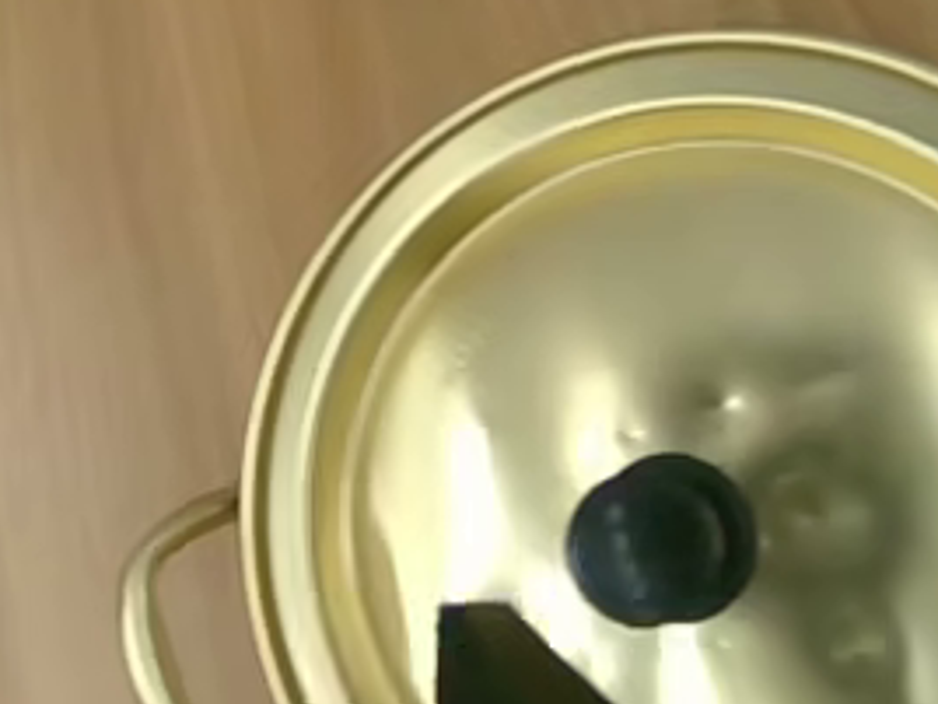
In pixel coordinates where y counts downward from the top row, which of the lid or the round black knob has the smaller y value?
a: the lid
b: the round black knob
a: the lid
In top-left-origin pixel coordinates, is the y of the round black knob minus the y of the lid negative or positive?
a: positive
b: negative
a: positive
I want a half-size crop that includes the round black knob. Which half do I discard, right or left?
a: right
b: left
b: left
The lid sits toward which compass direction, west or east, if this photo was taken with the camera level and looking north?
a: east
b: west
a: east
